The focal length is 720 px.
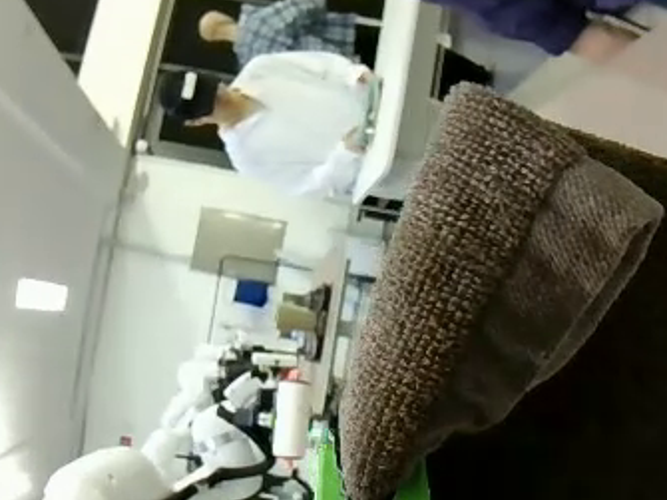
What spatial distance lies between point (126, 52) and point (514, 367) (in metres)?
5.877

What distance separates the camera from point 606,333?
0.134 meters

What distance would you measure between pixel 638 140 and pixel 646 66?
0.205 ft

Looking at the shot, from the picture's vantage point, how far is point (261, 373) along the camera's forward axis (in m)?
1.248

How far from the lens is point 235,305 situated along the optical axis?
19.011 ft

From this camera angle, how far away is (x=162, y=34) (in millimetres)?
5679

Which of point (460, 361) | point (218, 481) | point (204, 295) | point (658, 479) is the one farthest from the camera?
point (204, 295)

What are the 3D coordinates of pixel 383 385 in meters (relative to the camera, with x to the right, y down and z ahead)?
(0.008, 0.022, 0.118)

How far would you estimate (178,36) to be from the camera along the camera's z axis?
581.2cm

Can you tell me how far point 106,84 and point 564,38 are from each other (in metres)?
5.310

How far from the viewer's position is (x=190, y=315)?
225.43 inches

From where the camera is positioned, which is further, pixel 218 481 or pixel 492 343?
pixel 218 481

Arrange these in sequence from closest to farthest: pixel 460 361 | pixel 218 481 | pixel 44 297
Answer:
1. pixel 460 361
2. pixel 218 481
3. pixel 44 297

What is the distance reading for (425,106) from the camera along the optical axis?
1.903 m

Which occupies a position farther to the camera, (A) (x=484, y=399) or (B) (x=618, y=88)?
(B) (x=618, y=88)

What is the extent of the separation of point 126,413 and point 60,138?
92.98 inches

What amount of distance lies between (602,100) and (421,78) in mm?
1316

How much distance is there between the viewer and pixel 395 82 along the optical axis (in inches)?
77.31

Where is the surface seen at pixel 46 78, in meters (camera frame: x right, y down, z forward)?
(-1.610, -0.965, 3.817)

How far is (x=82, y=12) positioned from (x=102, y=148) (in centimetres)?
125.0

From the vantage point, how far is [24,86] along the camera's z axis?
355.2cm

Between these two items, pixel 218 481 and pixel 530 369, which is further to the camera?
pixel 218 481

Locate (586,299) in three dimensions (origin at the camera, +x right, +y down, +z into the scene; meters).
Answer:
(0.042, 0.008, 0.115)
